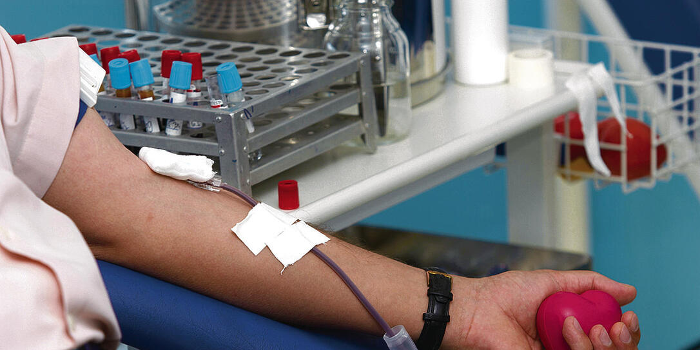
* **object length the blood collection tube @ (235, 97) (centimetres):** 8.4
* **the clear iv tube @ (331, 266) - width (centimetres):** 0.4
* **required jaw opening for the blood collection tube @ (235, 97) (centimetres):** 1.7
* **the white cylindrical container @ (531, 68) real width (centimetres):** 4.7
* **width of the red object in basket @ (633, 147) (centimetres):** 7.9
